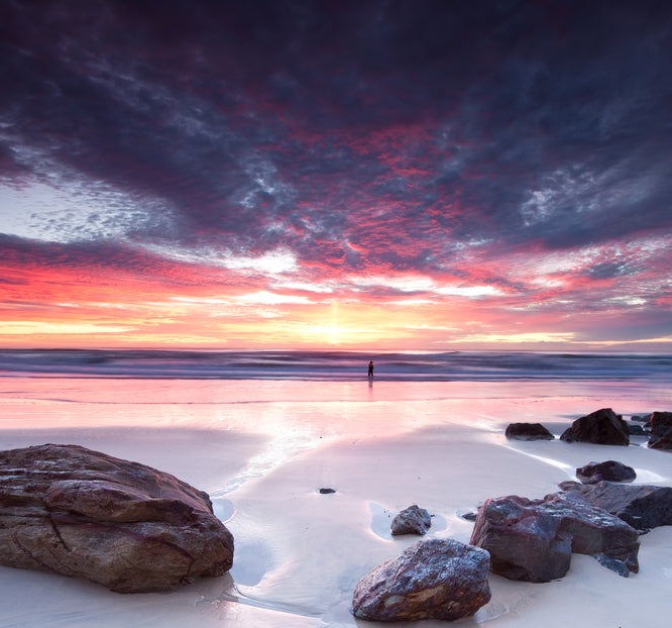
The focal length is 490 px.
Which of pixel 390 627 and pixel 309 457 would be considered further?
pixel 309 457

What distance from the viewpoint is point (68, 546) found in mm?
3948

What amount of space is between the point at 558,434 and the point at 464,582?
9751 mm

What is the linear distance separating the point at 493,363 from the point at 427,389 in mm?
33170

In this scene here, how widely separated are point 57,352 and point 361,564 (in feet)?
266

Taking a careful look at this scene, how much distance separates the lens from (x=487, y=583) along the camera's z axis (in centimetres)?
357

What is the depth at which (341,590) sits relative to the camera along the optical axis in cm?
420

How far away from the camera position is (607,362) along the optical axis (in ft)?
198

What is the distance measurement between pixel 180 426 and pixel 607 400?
17305 millimetres

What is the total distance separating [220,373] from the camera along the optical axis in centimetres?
3532

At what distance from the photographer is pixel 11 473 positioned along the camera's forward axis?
182 inches

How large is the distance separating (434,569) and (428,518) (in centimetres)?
228

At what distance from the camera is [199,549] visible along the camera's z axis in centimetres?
411

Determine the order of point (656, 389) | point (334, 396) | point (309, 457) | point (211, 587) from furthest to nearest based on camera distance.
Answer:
point (656, 389) > point (334, 396) > point (309, 457) > point (211, 587)

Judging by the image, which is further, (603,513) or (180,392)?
(180,392)

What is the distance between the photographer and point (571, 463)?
28.9 ft

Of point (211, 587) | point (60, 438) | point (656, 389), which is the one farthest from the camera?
point (656, 389)

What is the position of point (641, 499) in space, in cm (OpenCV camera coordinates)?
(358, 217, 528)

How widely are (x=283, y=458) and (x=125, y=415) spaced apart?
24.8ft

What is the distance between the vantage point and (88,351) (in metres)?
81.7

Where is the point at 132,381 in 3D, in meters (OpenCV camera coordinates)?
(-10.90, 3.73, 27.18)

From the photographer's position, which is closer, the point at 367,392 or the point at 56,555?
the point at 56,555

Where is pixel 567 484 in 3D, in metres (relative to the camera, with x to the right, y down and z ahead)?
(3.52, 2.59, 6.97)
